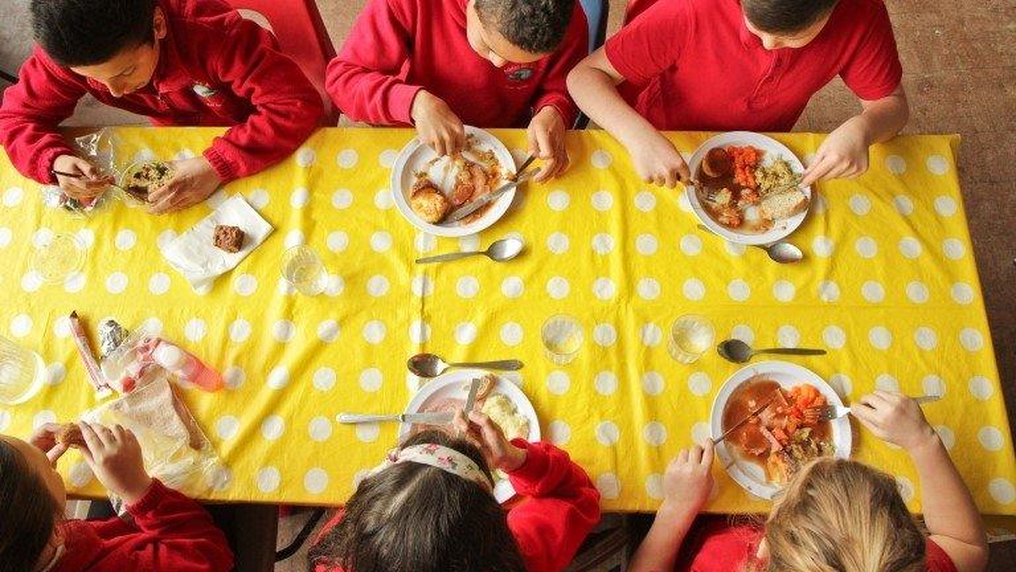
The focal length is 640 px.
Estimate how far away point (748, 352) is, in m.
1.365
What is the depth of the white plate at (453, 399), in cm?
133.4
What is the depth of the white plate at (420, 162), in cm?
154.3
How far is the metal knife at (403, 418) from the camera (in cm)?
130.3
